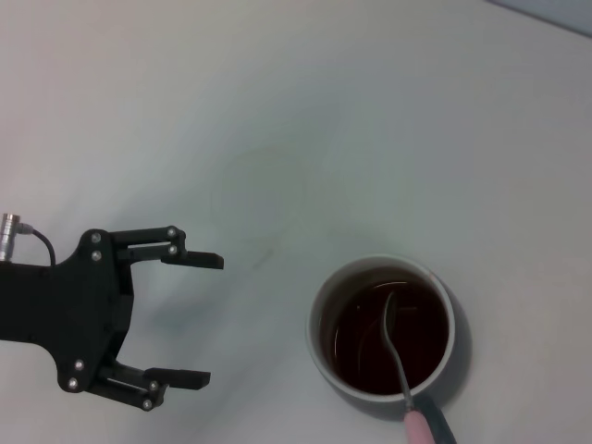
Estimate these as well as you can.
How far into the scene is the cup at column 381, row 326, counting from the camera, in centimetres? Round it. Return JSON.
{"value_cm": 37}
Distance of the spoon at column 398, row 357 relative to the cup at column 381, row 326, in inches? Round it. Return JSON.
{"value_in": 1}
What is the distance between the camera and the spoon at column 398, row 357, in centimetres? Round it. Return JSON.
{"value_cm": 36}
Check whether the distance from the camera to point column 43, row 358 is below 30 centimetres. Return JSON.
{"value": false}
